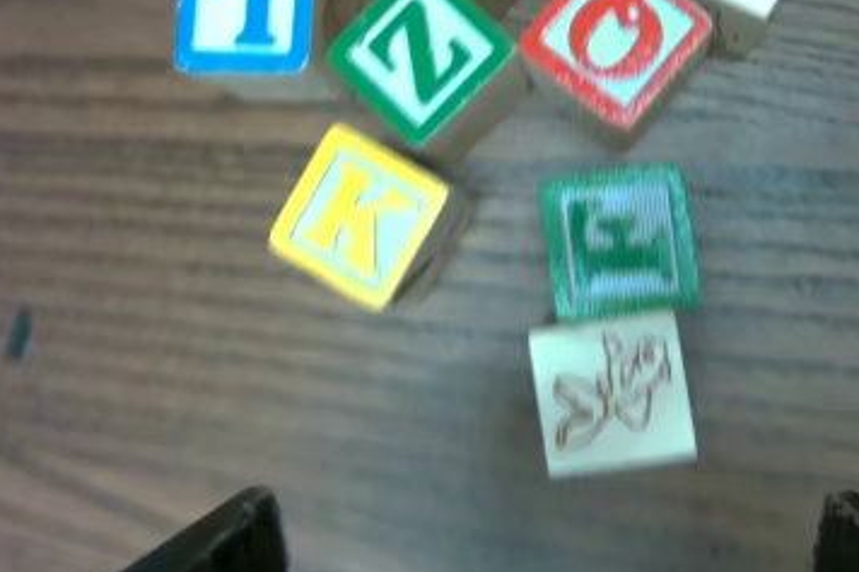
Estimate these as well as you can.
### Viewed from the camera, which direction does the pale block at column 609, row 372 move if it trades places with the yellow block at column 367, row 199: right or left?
left

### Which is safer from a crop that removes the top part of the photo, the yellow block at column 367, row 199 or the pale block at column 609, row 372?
the pale block

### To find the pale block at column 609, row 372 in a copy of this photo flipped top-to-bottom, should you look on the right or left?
right

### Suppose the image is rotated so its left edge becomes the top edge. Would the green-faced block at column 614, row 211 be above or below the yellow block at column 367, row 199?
below

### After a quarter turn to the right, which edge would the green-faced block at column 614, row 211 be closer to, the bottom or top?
bottom

